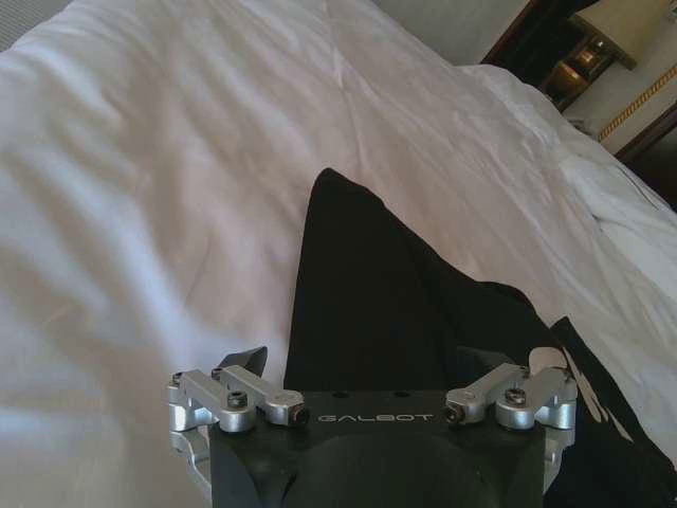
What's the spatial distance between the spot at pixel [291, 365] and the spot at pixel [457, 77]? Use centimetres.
128.1
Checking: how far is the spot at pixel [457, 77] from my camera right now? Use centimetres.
128.0
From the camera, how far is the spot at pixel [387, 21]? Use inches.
46.9
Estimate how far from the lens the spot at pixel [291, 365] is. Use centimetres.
22.8
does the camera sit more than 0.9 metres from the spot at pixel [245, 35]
no
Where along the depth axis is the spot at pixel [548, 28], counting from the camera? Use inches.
122.6
